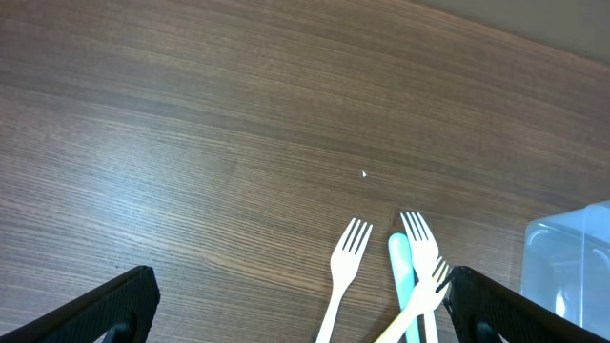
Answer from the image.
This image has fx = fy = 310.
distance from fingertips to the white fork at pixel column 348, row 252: 0.203 m
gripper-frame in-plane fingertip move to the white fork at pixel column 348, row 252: right 0.040 m, then down 0.123 m
